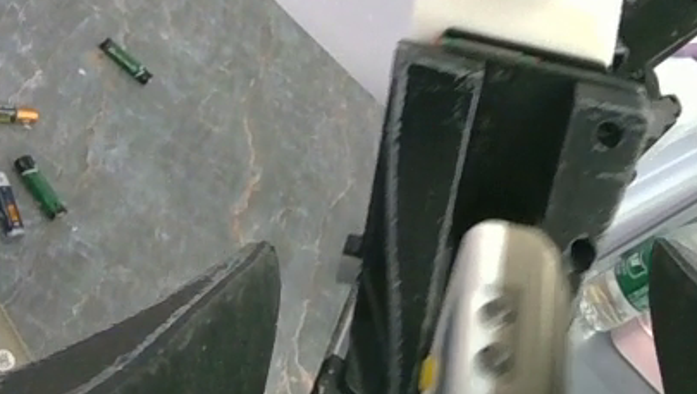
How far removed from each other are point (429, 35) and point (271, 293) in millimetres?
94

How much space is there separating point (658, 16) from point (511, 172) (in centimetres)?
9.5

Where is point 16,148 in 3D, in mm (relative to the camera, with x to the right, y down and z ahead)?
(-202, -31, 498)

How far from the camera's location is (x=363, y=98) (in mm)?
815

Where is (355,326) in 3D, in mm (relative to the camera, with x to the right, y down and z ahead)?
(3, 41, 242)

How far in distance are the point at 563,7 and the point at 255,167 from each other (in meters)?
0.46

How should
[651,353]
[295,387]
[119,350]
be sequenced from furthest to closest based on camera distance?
[651,353], [295,387], [119,350]

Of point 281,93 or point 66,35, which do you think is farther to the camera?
point 281,93

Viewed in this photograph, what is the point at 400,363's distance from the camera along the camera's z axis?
7.36 inches

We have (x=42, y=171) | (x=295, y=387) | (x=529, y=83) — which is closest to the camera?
(x=529, y=83)

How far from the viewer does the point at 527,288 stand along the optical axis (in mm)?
120

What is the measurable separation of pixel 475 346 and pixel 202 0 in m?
0.65

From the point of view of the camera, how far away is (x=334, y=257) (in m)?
0.64

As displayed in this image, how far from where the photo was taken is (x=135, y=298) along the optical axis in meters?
0.49

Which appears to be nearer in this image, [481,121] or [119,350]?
[119,350]

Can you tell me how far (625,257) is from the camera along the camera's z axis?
863 millimetres

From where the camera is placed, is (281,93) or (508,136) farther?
(281,93)

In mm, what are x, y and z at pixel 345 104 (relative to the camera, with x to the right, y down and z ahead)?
(-1, -97, 783)

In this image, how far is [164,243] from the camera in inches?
20.98

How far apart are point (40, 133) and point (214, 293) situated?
438 millimetres

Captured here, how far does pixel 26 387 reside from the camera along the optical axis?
0.09 m

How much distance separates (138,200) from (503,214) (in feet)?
1.22

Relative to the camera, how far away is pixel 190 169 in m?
0.59
